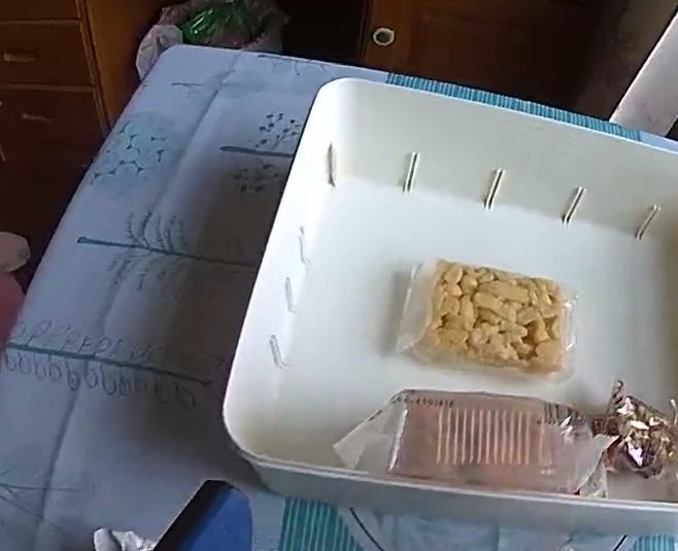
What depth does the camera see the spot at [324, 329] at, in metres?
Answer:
0.385 metres
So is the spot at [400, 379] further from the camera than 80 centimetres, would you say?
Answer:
no
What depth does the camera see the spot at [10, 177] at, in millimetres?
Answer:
1286 millimetres
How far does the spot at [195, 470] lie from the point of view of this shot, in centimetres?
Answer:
33.4 centimetres
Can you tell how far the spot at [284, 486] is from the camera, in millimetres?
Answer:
302 millimetres
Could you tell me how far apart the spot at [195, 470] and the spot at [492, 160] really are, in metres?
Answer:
0.270 metres
